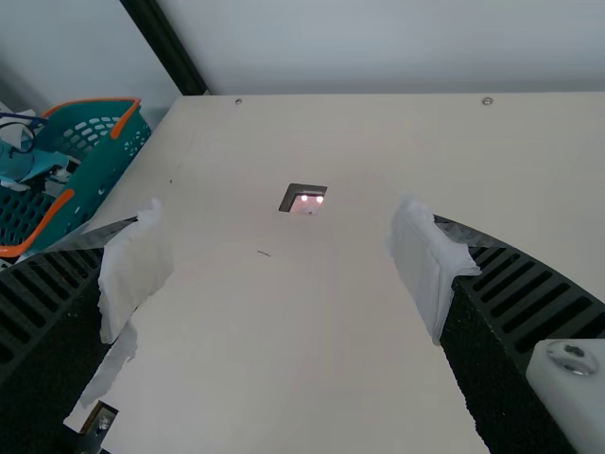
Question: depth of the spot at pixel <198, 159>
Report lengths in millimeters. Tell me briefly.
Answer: The spot at pixel <198, 159> has a depth from the camera of 659 mm.

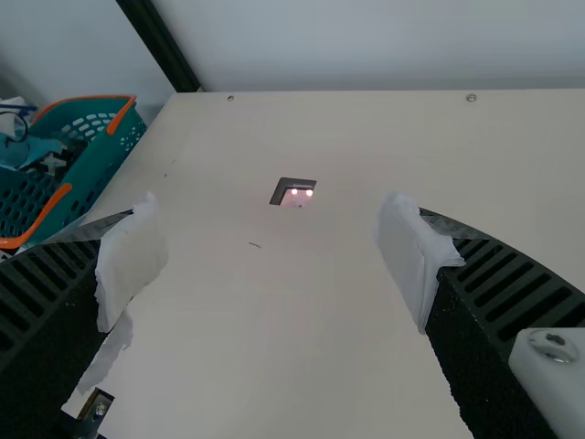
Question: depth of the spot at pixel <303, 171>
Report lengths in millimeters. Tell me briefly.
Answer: The spot at pixel <303, 171> has a depth from the camera of 550 mm.

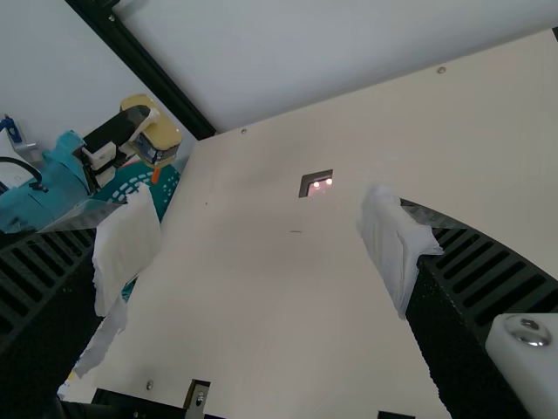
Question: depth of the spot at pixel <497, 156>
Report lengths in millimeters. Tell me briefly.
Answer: The spot at pixel <497, 156> has a depth from the camera of 458 mm.

